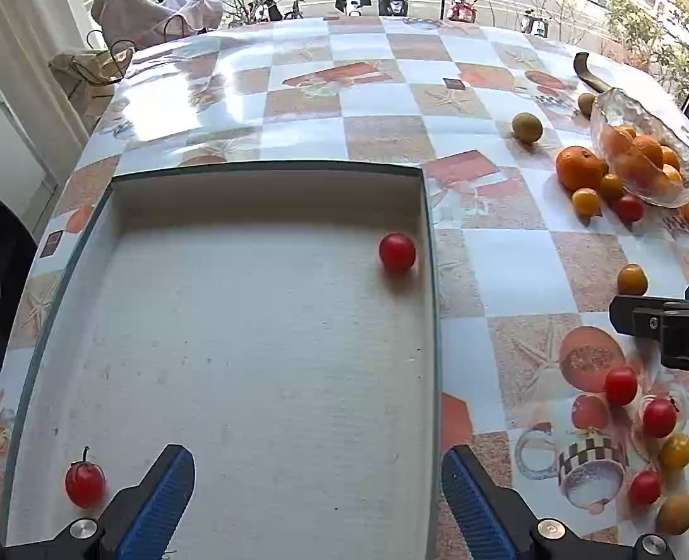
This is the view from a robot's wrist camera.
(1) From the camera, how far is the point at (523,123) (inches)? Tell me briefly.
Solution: The point at (523,123) sits about 11.2 in away.
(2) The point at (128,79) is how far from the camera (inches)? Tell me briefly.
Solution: The point at (128,79) sits about 15.6 in away.
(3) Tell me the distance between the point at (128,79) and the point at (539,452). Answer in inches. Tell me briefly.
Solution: Straight line: 22.0 in.
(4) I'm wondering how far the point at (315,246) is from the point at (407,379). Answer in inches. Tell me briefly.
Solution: roughly 3.8 in
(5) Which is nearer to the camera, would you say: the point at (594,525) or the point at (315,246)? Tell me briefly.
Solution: The point at (594,525) sits closer.
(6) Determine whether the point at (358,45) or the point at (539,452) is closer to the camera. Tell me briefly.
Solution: the point at (539,452)
